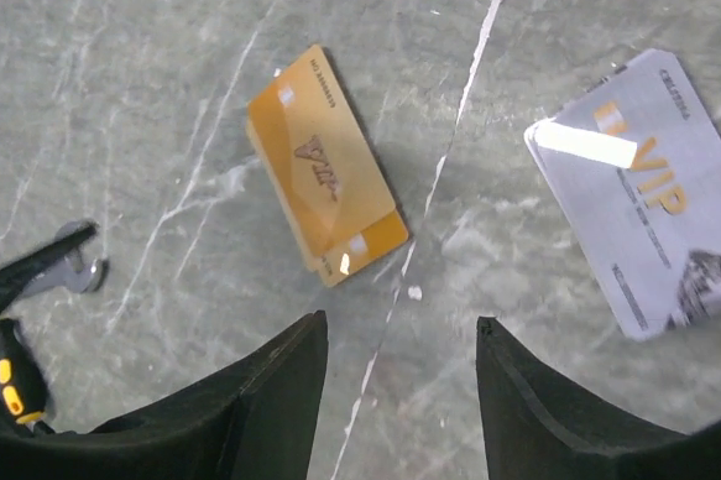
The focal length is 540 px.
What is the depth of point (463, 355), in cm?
23.4
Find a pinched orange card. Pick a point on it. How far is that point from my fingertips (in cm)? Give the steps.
Where the fingertips would meet: at (398, 326), depth ≈ 14.9 cm
Pinched orange card: at (302, 125), depth ≈ 25.3 cm
Ahead = object depth − fingertip depth = 25.3 − 14.9 = 10.4 cm
Right of the fingertips ≈ -4.9 cm
Down from the fingertips ≈ -8.1 cm
Total distance = √(ahead² + right² + down²) = √(10.4² + (-4.9)² + (-8.1)²) = 14.1 cm
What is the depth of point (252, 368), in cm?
10.2
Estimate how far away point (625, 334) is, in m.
0.198
